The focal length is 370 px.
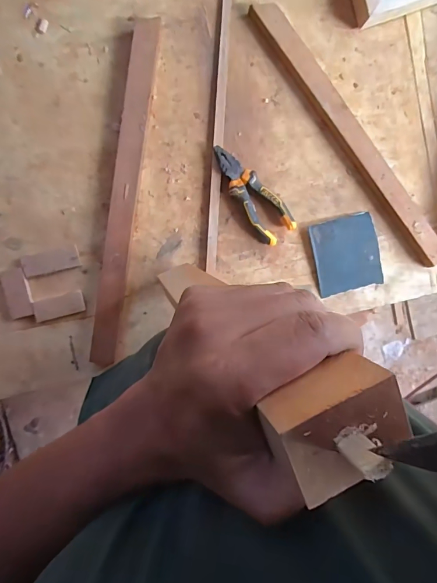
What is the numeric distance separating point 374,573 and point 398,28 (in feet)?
2.227

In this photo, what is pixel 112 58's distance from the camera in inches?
20.41

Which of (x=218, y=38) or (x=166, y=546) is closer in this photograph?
(x=166, y=546)

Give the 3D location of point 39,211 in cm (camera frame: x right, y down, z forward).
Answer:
(-24.7, -11.1, 51.5)

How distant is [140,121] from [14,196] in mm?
203

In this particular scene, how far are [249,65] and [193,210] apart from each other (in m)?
0.223

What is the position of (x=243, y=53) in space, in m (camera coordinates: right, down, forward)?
(0.035, -0.338, 0.531)

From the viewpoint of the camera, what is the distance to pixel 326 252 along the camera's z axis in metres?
0.550

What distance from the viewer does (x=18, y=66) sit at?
1.661 ft

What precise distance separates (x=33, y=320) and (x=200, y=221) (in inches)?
10.71

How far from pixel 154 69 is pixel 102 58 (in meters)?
0.072

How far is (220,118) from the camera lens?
53.1 centimetres

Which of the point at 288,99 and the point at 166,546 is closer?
the point at 166,546

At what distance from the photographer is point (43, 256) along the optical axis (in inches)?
20.26

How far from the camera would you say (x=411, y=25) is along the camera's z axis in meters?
0.555

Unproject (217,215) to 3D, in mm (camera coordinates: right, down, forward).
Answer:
(-1, -110, 537)

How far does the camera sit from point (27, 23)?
19.70 inches

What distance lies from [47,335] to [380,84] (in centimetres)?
60.6

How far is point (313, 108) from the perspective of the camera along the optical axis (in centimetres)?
54.3

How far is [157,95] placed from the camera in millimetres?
523
